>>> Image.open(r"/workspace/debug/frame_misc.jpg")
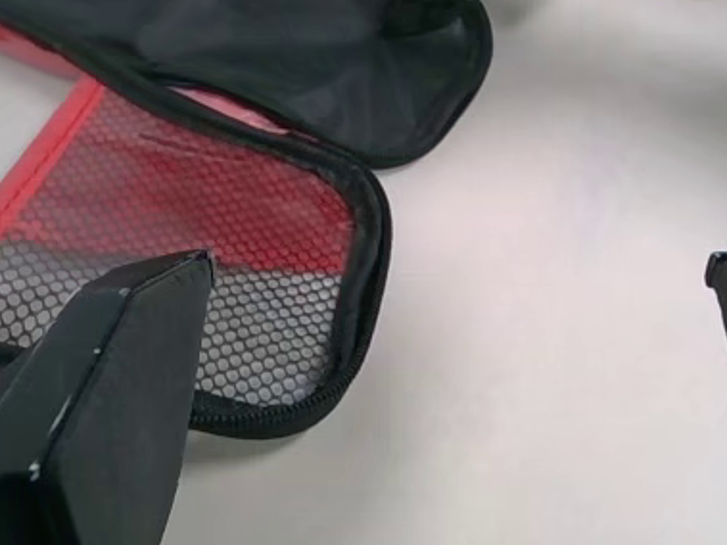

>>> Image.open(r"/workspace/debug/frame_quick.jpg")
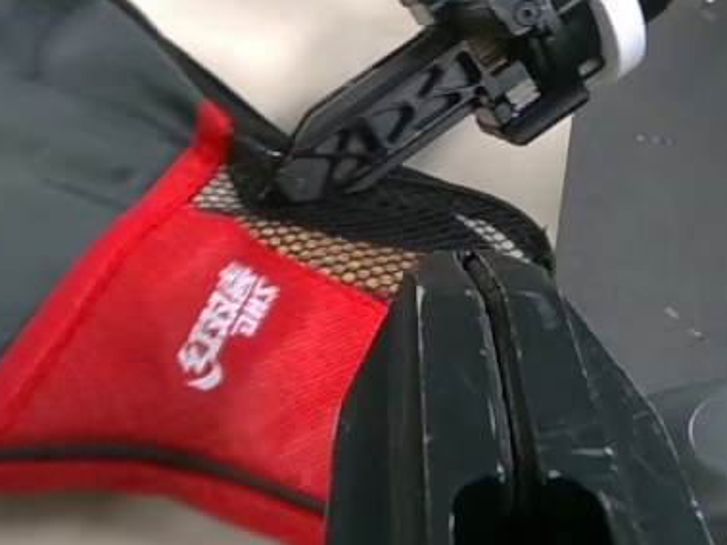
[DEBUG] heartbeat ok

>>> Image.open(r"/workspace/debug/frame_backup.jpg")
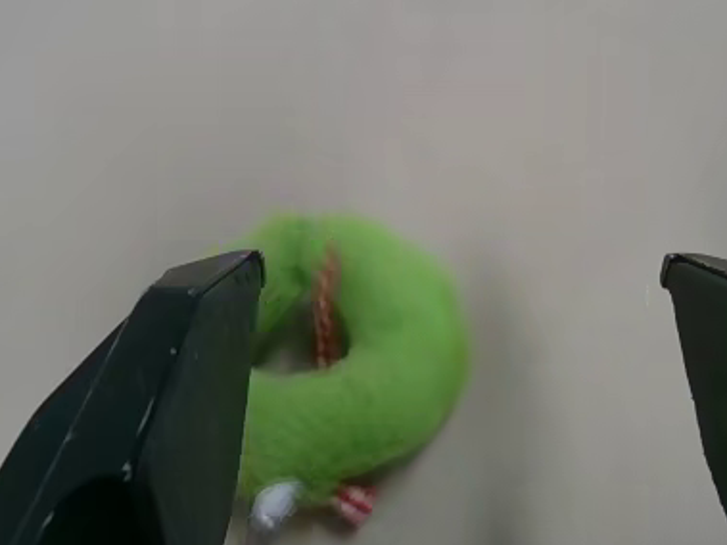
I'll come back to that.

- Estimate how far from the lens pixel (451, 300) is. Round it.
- 7 inches
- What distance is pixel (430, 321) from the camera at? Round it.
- 6 inches
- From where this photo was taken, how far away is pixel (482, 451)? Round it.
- 6 inches
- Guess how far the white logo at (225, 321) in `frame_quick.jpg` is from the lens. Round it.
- 8 inches
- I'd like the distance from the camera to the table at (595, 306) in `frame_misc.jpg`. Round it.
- 10 inches
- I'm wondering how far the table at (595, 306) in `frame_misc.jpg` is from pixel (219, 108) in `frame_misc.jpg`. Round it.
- 6 inches
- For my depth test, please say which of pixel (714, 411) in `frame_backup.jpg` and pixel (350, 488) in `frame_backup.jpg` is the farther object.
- pixel (350, 488) in `frame_backup.jpg`
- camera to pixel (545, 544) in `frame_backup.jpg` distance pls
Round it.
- 6 inches
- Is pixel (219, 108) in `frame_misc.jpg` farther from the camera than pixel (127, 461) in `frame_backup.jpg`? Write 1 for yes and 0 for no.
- 1
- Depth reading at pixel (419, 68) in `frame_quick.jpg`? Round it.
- 8 inches
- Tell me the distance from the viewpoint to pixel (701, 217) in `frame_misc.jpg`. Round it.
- 11 inches
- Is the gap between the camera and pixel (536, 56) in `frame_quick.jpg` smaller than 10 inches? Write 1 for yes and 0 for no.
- 1
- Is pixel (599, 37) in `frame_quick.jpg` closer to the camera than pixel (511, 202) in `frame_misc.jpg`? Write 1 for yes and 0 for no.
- 1
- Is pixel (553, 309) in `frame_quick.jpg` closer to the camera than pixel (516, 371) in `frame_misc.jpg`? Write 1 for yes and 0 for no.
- 1
